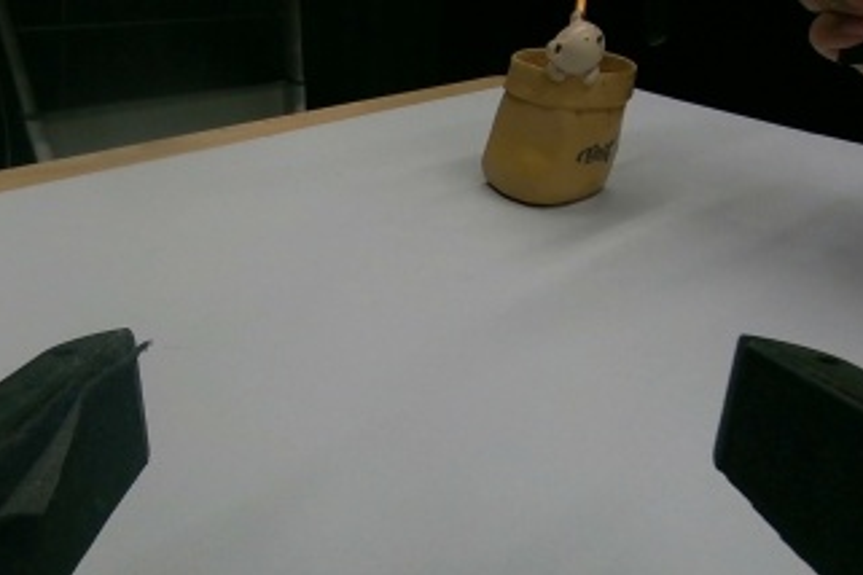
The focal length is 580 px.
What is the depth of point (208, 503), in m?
0.177
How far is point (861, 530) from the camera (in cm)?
6.9
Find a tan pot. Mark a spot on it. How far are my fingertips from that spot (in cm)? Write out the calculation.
Where the fingertips would meet: at (424, 356), depth ≈ 11.2 cm
Tan pot: at (555, 133), depth ≈ 33.1 cm
Ahead = object depth - fingertip depth = 33.1 - 11.2 = 21.9 cm
Right of the fingertips ≈ 9.5 cm
Down from the fingertips ≈ -11.4 cm
Straight-line distance = √(ahead² + right² + down²) = √(21.9² + 9.5² + (-11.4)²) = 26.5 cm
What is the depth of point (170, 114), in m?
1.666
